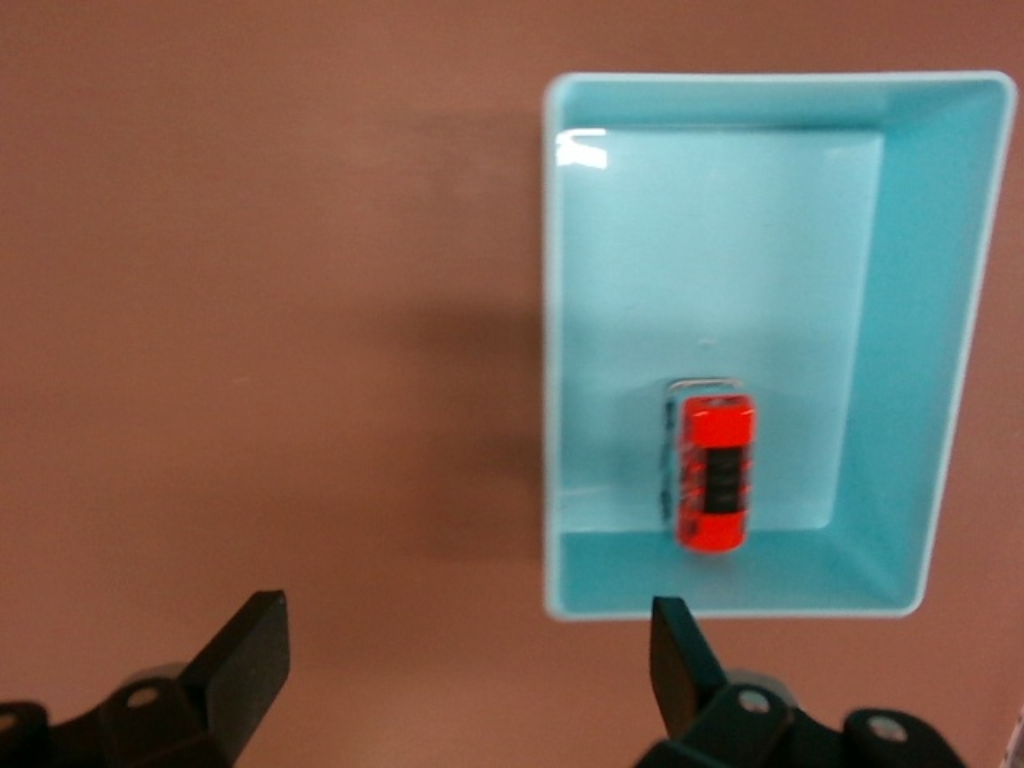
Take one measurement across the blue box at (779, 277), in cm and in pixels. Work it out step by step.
Real size ~ 32.4 cm
Endpoints: (778, 76), (781, 615)
Size in pixels = sqrt((781 - 778)**2 + (615 - 76)**2) = 539 px
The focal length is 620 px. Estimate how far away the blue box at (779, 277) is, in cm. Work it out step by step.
Distance from the camera = focal length * real size / size in pixels = 620 * 32.4 / 539 = 37.3 cm
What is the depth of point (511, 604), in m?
0.500
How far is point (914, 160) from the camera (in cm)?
39.3
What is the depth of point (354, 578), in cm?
49.3
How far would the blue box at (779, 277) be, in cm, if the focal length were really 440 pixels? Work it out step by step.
Distance from the camera = focal length * real size / size in pixels = 440 * 32.4 / 539 = 26.4 cm
